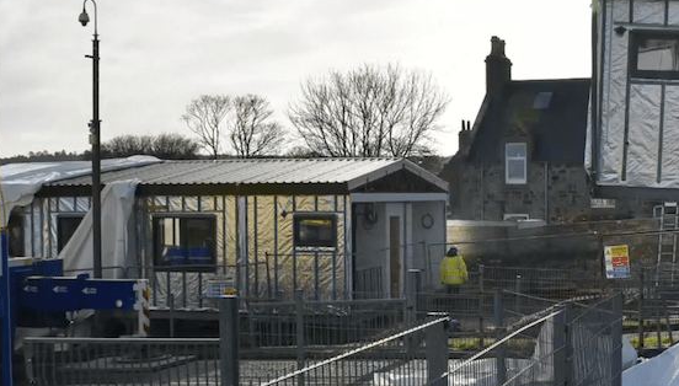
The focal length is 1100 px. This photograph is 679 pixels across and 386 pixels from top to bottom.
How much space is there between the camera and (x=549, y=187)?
175 ft

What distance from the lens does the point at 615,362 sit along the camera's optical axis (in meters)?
10.2

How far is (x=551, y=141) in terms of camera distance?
2086 inches

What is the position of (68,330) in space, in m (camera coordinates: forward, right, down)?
(19.12, -4.71, 2.38)

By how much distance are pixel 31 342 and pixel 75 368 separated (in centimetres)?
61

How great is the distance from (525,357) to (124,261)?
776 inches

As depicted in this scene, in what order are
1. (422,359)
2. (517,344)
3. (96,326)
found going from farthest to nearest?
(96,326)
(517,344)
(422,359)

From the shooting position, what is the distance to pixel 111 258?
83.7 feet

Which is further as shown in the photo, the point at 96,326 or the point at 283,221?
the point at 283,221

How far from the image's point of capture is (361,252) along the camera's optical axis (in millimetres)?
26019

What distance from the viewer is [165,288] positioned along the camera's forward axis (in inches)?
996

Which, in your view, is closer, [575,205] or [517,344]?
[517,344]

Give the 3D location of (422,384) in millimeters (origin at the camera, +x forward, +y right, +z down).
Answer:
(4792, 363, 836)

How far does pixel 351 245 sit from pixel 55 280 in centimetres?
772

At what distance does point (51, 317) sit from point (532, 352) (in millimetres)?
13618

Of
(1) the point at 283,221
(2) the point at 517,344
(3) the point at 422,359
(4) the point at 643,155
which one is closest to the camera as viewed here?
(3) the point at 422,359

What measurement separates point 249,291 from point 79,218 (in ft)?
16.9

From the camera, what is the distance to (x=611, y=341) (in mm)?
10025

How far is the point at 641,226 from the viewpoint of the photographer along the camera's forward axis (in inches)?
1374

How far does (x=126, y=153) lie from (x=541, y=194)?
34574mm

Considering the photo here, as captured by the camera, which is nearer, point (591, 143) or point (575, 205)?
point (591, 143)

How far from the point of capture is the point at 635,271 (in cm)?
2060

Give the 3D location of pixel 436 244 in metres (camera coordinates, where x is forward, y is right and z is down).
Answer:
(25.89, 2.27, 1.20)
